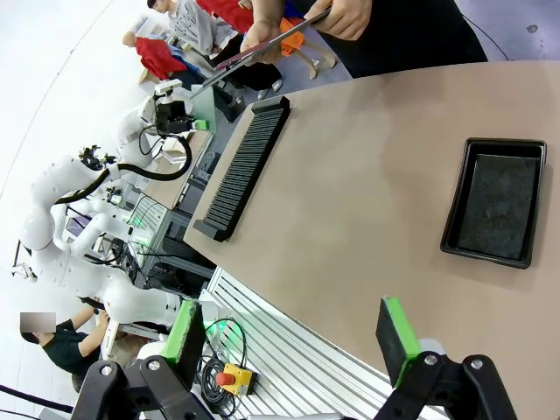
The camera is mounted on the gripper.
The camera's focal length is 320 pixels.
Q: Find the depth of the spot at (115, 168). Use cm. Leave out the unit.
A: 85.4
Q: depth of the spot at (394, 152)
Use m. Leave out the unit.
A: 0.577
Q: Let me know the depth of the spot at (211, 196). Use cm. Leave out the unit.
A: 107.8
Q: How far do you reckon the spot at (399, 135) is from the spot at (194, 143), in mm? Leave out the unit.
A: 1773
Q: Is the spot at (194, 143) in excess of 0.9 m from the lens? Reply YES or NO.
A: YES
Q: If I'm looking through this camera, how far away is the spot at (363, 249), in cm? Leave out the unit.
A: 54.5
